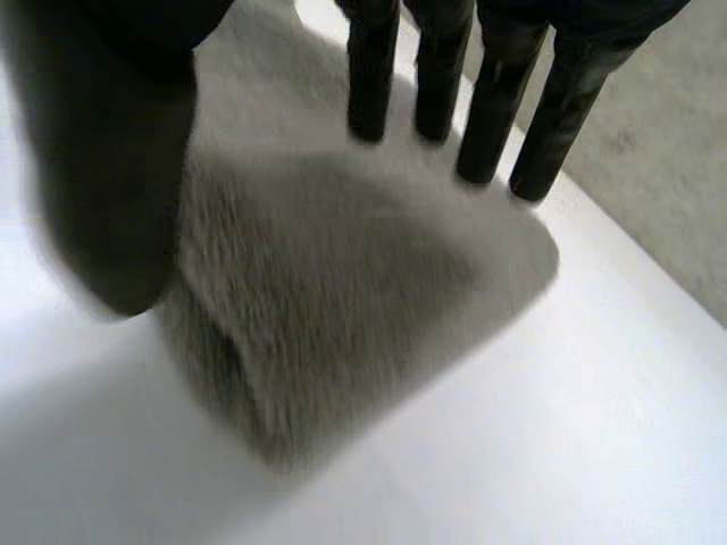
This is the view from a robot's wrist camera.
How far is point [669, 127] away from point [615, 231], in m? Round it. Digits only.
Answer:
0.13
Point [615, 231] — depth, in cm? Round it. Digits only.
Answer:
55
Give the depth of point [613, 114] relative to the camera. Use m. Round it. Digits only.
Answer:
0.55
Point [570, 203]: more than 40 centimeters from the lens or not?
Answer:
Yep
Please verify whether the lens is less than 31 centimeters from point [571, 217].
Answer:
Nope
